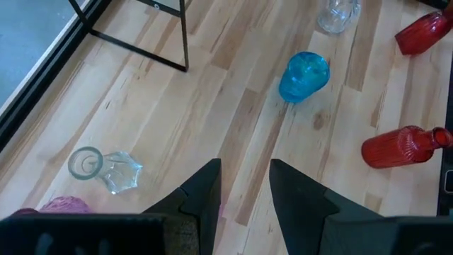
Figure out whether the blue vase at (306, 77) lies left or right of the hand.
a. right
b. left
a
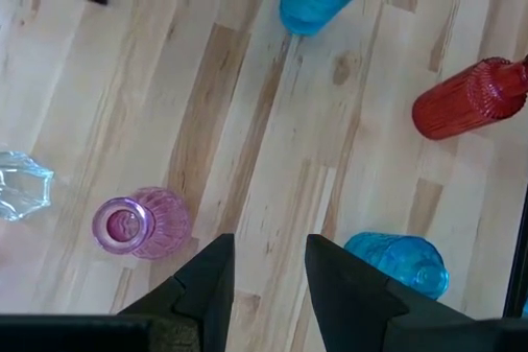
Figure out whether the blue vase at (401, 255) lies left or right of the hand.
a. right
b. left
a
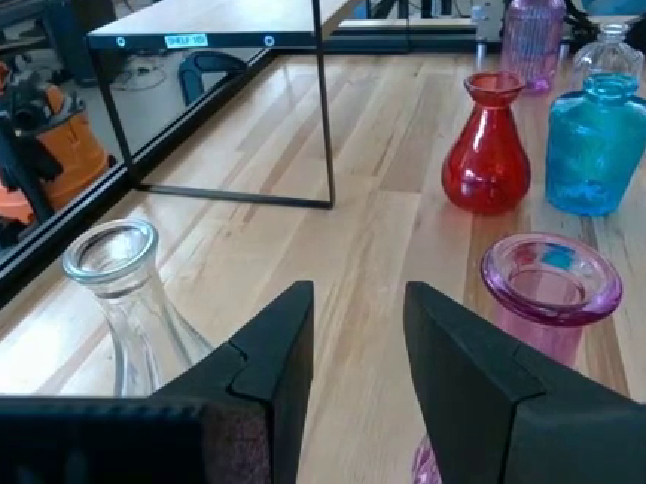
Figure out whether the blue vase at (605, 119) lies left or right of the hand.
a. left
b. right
b
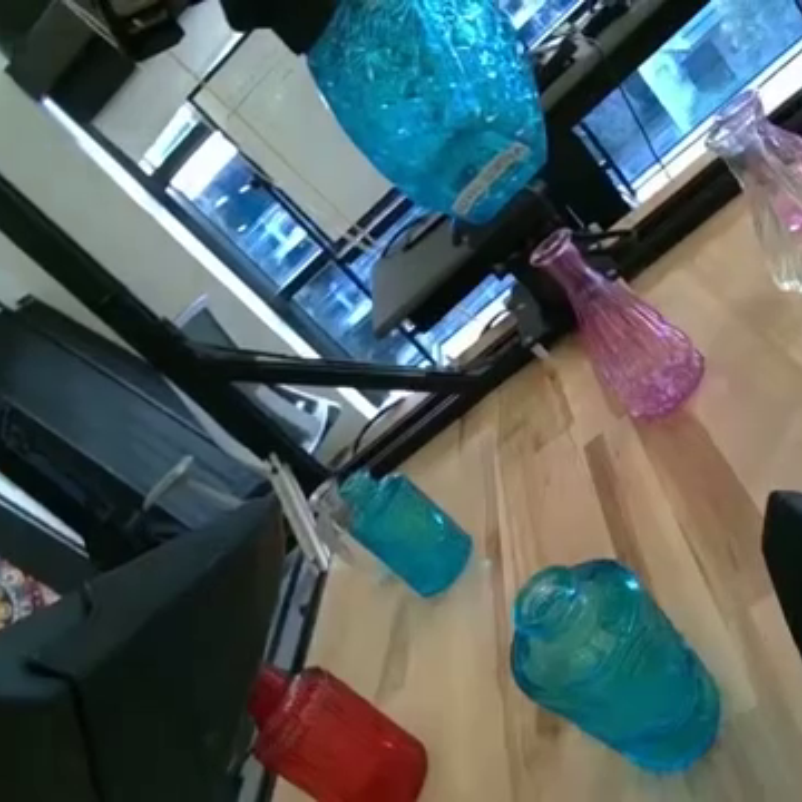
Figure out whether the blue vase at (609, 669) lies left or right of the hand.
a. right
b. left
a
